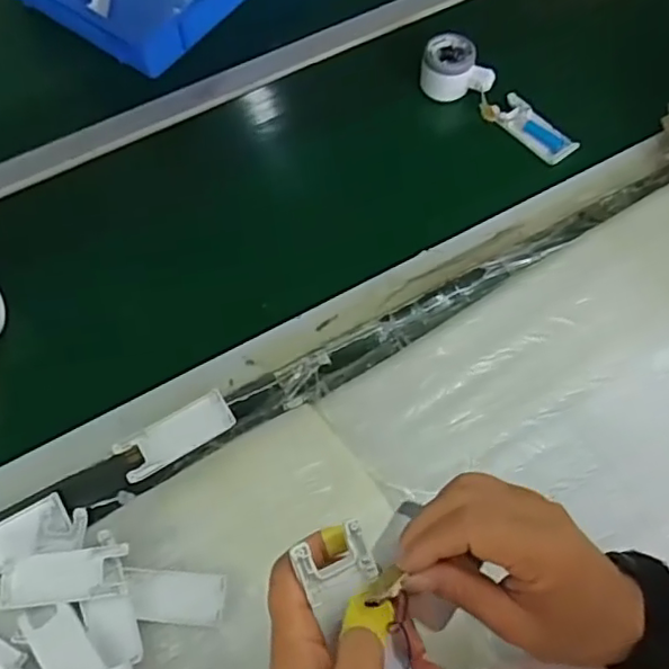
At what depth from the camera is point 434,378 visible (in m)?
0.602

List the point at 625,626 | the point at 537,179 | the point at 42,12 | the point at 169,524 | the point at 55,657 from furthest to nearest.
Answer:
the point at 42,12 → the point at 537,179 → the point at 169,524 → the point at 55,657 → the point at 625,626

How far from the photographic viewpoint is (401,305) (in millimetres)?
646

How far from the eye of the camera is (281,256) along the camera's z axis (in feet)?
2.816

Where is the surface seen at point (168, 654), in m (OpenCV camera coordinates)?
(-0.131, 0.253, 0.507)

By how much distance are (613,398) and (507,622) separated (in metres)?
0.340

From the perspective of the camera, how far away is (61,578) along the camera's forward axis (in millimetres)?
512

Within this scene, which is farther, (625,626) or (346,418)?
(346,418)

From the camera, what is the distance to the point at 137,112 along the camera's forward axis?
2.580 ft

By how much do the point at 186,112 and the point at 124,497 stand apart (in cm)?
47.7

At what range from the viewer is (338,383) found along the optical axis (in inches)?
23.97

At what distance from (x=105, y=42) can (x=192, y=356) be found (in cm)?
39.9

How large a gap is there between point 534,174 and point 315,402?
0.368 meters

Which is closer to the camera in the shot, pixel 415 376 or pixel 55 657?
pixel 55 657

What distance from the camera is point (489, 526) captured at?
0.297 metres

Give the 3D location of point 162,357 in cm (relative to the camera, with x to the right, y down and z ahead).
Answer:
(-21.0, 2.8, 78.6)

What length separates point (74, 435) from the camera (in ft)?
1.956

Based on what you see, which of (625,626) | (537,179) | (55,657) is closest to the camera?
(625,626)

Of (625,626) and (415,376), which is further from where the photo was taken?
(415,376)

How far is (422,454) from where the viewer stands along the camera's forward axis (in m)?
0.583

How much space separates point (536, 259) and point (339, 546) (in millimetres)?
422

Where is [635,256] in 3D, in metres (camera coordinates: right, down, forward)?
(0.312, -0.081, 0.668)

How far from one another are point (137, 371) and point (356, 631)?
549 mm
